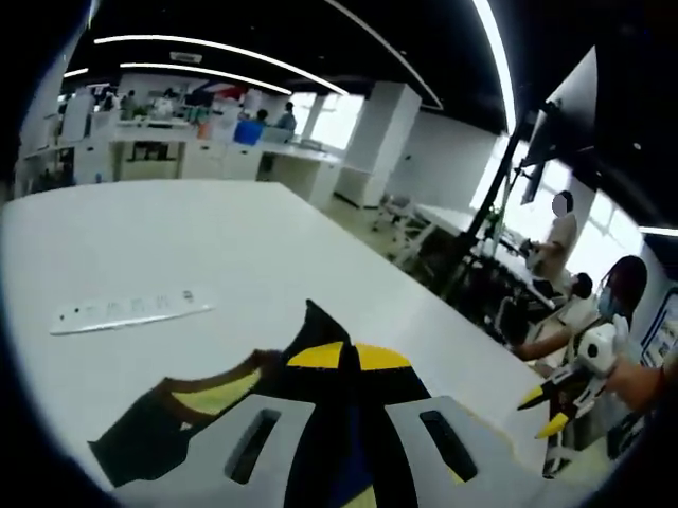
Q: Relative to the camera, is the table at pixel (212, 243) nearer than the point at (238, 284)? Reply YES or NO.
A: NO.
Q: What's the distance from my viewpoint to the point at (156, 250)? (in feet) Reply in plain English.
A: That's 0.9 ft.
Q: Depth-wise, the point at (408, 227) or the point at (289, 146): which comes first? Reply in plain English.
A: The point at (408, 227).
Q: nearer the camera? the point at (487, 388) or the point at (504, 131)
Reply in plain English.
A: The point at (487, 388), by the look of it.
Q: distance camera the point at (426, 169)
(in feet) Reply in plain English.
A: It's about 13.3 ft away.
